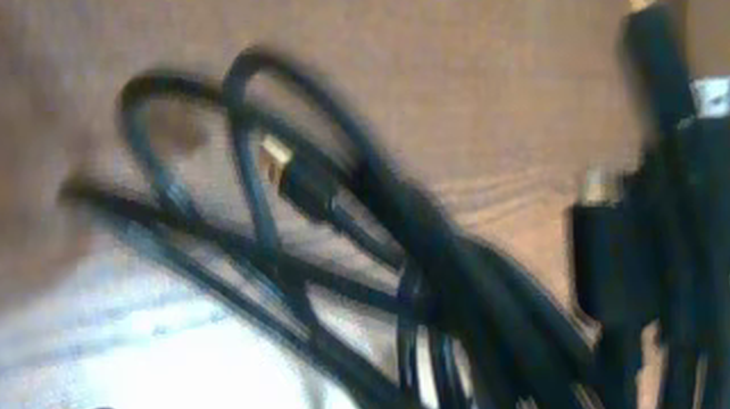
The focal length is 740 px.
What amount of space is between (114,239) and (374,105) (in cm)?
14.2

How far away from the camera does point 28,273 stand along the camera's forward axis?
20.0 cm

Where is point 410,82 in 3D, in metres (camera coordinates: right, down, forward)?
(0.022, -0.058, 0.351)

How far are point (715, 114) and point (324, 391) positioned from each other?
22.8cm

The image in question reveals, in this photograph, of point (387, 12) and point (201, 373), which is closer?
point (201, 373)

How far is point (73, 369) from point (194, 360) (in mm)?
45

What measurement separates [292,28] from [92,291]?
0.121 meters

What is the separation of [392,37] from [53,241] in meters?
0.183

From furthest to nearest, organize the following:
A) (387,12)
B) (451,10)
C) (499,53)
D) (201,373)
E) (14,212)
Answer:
(499,53), (451,10), (387,12), (201,373), (14,212)

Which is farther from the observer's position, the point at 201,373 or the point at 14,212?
the point at 201,373

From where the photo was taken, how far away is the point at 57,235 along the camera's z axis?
207 mm

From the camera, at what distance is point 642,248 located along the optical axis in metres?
0.122

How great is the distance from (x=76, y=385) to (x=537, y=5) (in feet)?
1.209

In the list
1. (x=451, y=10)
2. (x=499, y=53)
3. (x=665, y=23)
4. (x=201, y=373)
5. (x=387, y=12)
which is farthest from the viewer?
(x=499, y=53)

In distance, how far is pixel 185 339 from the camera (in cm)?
24.7

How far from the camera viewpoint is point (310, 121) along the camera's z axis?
0.293 metres

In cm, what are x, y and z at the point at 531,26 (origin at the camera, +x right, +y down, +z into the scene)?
(10.6, -11.3, 46.3)

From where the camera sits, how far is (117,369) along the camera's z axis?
0.226 meters

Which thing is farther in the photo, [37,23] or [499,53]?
[499,53]

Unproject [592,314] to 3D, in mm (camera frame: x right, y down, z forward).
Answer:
(39, 19, 124)

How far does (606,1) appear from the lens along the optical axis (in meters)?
0.586

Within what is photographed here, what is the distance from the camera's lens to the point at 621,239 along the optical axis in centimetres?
12.2

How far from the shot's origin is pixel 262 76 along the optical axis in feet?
0.870
